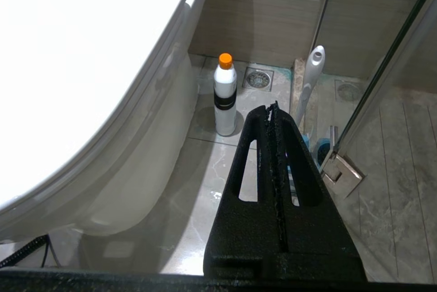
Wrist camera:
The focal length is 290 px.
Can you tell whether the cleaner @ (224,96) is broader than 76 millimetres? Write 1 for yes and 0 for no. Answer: 0
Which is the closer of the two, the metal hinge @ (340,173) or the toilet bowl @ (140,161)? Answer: The metal hinge.
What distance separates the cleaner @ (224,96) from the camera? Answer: Around 744 millimetres.
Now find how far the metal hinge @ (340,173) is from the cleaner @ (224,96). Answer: Around 360 millimetres.
